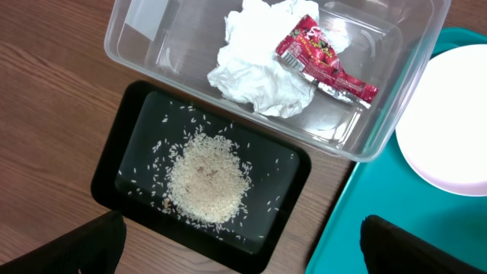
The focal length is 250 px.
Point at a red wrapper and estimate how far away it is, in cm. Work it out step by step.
Location: (305, 49)
Edge pixels: (291, 33), (362, 104)
Apparent size = sqrt((362 - 291)**2 + (104 - 33)**2) = 100 px
Actual size ~ 12.5 cm
Distance = focal length * actual size / apparent size = 250 * 12.5 / 100 = 31.2 cm
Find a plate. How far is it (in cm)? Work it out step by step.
Location: (442, 125)
Edge pixels: (441, 54), (441, 189)
Apparent size = 189 - 54 = 135 px
Actual size ~ 17.3 cm
Distance = focal length * actual size / apparent size = 250 * 17.3 / 135 = 32.0 cm
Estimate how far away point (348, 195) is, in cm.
34.4
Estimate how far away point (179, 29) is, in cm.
36.0
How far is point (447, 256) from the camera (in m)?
0.06
